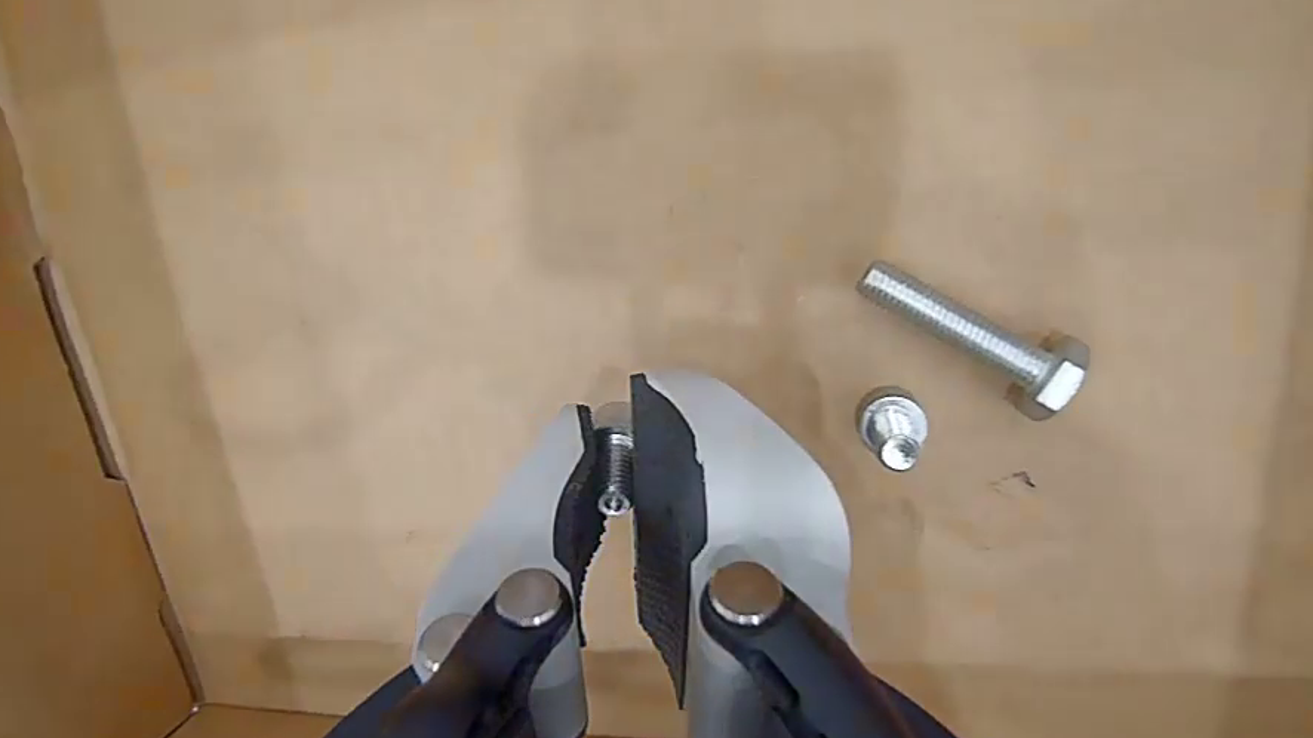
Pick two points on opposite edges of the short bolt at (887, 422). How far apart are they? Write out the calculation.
True size ≈ 1.4 cm
Opposite edges: (866, 400), (919, 454)
Size in pixels = √((919 - 866)² + (454 - 400)²) = 76 px
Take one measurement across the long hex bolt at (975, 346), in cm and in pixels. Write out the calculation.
True size ≈ 3.5 cm
Opposite edges: (888, 311), (1079, 389)
Size in pixels = √((1079 - 888)² + (389 - 311)²) = 206 px
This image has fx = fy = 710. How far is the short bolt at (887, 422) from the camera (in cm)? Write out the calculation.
Distance = focal length · true size / size in pixels = 710 · 1.4 / 76 = 13.1 cm
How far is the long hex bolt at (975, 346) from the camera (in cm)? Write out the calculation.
Distance = focal length · true size / size in pixels = 710 · 3.5 / 206 = 12.1 cm
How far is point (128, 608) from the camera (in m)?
0.186
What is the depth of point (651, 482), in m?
0.117
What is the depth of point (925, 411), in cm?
13.5
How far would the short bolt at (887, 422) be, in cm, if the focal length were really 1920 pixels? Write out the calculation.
Distance = focal length · true size / size in pixels = 1920 · 1.4 / 76 = 35.4 cm
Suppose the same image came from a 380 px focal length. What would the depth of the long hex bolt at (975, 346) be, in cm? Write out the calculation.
Distance = focal length · true size / size in pixels = 380 · 3.5 / 206 = 6.5 cm
